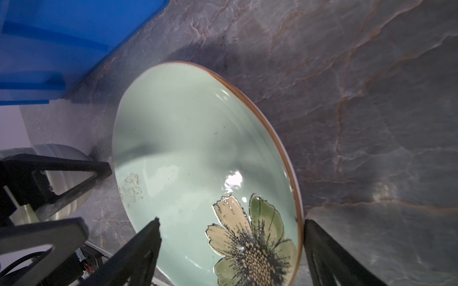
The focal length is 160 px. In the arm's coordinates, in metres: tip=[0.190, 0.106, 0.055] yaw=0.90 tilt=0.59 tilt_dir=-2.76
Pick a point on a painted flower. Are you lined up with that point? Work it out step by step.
Painted flower: at (258, 262)
Where the gripper would land: (250, 202)
Gap right in the picture ≈ 0.008 m
Gap up in the picture ≈ -0.042 m
Picture right, in the arm's axes = (cos(yaw), sin(yaw)) = (cos(0.90), sin(0.90)) = (0.622, 0.783)
Picture up, in the arm's axes = (-sin(yaw), cos(yaw)) = (-0.783, 0.622)
Move = gap right · picture right + gap up · picture up = 0.008 · (0.622, 0.783) + (-0.042) · (-0.783, 0.622) = (0.038, -0.020) m
Goal = tip + move = (0.190, 0.106) + (0.038, -0.020) = (0.228, 0.086) m
Length of the move = √(0.038² + (-0.020)²) = 0.043 m
Lined up (within 0.02 m)? 0.043 ≥ 0.02, so no
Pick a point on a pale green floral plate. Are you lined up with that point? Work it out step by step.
Pale green floral plate: at (204, 171)
Where the gripper would land: (250, 202)
Gap right in the picture ≈ -0.045 m
Gap up in the picture ≈ 0.013 m
Picture right, in the arm's axes = (cos(yaw), sin(yaw)) = (cos(0.90), sin(0.90)) = (0.622, 0.783)
Picture up, in the arm's axes = (-sin(yaw), cos(yaw)) = (-0.783, 0.622)
Move = gap right · picture right + gap up · picture up = -0.045 · (0.622, 0.783) + 0.013 · (-0.783, 0.622) = (-0.038, -0.027) m
Goal = tip + move = (0.190, 0.106) + (-0.038, -0.027) = (0.152, 0.079) m
Length of the move = √((-0.038)² + (-0.027)²) = 0.047 m
Lined up (within 0.02 m)? 0.047 ≥ 0.02, so no
